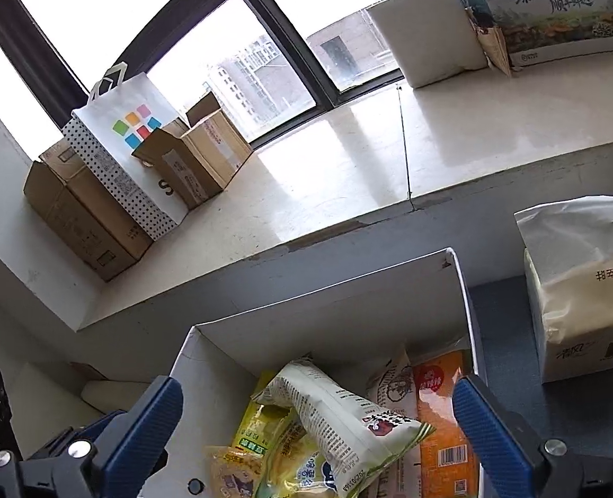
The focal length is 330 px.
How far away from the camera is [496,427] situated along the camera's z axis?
0.068 m

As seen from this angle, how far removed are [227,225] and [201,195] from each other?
0.278 m

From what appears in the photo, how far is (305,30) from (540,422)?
2.817ft

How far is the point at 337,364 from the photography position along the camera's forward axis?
32.9 centimetres

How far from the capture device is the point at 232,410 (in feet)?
1.141

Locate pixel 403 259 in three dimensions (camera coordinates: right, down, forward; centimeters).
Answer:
(9.9, 1.0, 32.3)

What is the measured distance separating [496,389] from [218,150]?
0.733 meters

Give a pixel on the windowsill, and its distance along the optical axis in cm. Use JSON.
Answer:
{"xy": [347, 168], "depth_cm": 41.0}

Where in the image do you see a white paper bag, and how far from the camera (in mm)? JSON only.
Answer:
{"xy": [130, 147], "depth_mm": 683}

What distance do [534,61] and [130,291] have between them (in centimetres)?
86.5

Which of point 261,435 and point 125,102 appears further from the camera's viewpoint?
point 125,102

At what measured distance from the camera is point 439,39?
0.453 meters

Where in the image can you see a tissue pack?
(606, 301)

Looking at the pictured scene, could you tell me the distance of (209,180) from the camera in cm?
70.9

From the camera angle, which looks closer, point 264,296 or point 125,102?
point 264,296

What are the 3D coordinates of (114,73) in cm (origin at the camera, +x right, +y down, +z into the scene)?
(-50.1, -47.9, 65.9)

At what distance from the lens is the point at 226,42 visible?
28.61 inches

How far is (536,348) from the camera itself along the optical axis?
0.721ft

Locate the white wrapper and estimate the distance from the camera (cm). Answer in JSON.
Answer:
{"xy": [347, 423], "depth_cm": 19.8}

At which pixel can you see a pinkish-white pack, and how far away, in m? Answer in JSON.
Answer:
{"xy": [394, 497], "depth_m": 0.171}

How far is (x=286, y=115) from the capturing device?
0.848 m

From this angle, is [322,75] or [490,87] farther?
[322,75]

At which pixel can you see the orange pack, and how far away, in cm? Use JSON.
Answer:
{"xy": [445, 449], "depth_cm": 18.6}
